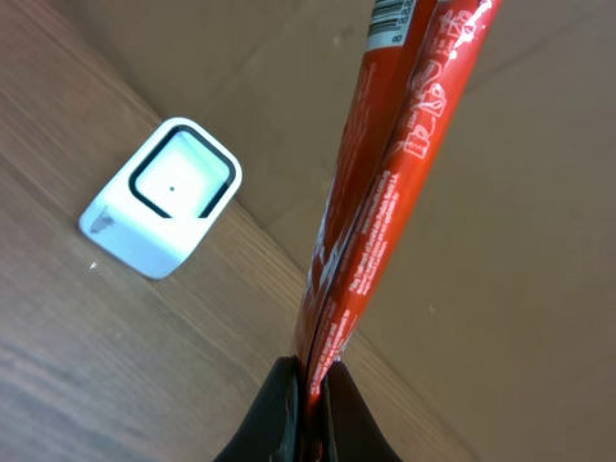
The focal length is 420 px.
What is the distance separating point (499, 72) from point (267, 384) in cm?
32.1

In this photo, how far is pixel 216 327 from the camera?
1.354 feet

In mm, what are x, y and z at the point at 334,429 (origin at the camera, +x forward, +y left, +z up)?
(63, -4, -30)

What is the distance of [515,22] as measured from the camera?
29.5cm

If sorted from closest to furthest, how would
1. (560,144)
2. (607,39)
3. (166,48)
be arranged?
(607,39) → (560,144) → (166,48)

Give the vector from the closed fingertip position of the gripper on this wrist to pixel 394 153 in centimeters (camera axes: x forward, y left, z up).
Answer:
(-1.9, -1.4, 4.9)

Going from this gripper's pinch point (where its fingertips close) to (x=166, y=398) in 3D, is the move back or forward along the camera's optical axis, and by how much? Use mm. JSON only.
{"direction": "forward", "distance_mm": 261}

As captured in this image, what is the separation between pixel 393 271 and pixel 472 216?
11.6cm

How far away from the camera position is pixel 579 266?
14.87 inches

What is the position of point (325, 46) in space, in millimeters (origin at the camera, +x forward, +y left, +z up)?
(360, -15, 160)

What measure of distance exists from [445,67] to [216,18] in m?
0.373

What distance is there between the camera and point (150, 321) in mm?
373

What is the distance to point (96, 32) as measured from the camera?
1.481 ft

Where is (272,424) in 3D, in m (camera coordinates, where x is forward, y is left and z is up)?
(0.065, 0.005, -0.030)

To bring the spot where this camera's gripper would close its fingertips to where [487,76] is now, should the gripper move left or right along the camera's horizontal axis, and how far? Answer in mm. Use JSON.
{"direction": "right", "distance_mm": 139}

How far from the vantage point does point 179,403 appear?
1.186 ft

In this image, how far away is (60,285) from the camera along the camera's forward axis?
0.339m

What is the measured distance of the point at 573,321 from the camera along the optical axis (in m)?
0.415

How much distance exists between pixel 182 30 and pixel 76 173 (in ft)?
0.565

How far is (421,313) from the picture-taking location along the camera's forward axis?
0.492 meters

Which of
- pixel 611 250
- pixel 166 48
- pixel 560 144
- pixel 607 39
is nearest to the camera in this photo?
pixel 607 39

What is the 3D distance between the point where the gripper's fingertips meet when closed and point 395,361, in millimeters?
499

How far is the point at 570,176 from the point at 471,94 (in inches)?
4.22

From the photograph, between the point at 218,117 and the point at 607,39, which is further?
the point at 218,117

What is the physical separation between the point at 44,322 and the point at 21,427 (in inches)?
2.89

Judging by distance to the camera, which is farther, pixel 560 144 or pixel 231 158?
pixel 231 158

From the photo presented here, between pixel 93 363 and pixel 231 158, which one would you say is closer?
pixel 93 363
